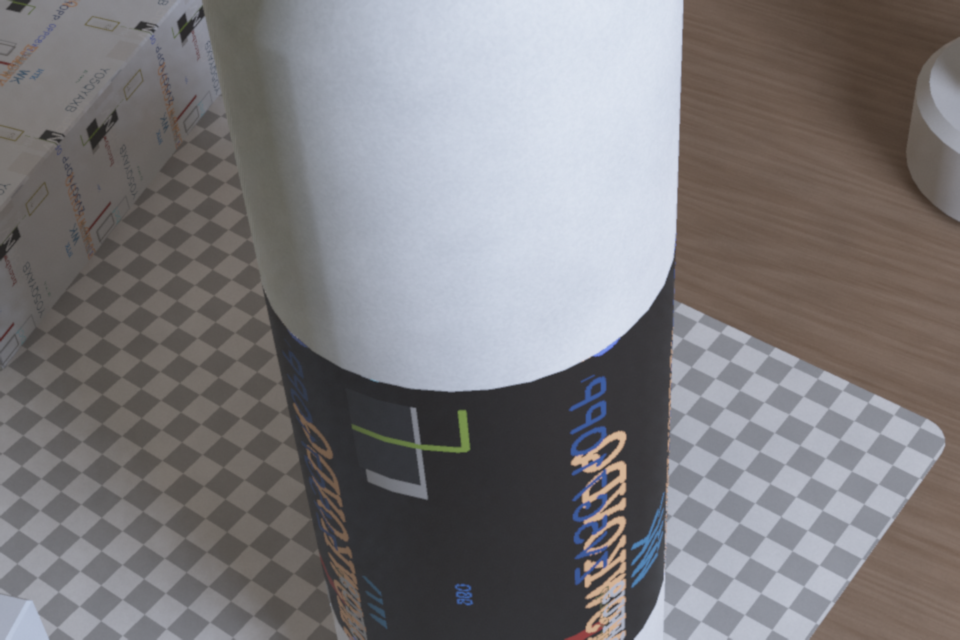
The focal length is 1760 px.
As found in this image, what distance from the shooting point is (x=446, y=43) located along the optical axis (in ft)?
0.93

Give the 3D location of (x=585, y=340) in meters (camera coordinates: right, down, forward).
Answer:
(0.020, 0.004, 0.340)

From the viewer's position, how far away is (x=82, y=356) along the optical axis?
56.5 cm

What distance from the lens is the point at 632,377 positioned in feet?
1.18

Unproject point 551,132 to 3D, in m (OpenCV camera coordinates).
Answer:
(0.012, -0.032, 0.298)

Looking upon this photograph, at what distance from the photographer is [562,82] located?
291mm

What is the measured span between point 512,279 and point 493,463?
52 millimetres

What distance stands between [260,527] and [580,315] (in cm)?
20.8

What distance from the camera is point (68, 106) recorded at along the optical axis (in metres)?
0.57

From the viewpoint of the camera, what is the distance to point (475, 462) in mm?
356

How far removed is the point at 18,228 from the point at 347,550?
20.5 cm

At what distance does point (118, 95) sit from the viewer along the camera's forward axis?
58.5cm

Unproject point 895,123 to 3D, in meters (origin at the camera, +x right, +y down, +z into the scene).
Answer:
(0.147, -0.069, 0.619)

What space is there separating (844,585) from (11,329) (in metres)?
0.27

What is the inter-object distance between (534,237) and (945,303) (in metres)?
0.28

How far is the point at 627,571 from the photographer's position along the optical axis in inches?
16.09

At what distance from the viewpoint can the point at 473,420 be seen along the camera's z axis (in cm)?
34.7

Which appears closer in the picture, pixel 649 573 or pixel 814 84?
pixel 649 573

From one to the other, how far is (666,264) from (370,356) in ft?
0.21

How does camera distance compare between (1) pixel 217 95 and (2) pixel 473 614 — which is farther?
(1) pixel 217 95

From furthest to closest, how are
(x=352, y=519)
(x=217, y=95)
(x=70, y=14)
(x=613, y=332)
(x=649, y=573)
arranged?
(x=217, y=95) → (x=70, y=14) → (x=649, y=573) → (x=352, y=519) → (x=613, y=332)

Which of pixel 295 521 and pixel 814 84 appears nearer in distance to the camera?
pixel 295 521

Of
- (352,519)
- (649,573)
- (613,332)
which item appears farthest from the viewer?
(649,573)
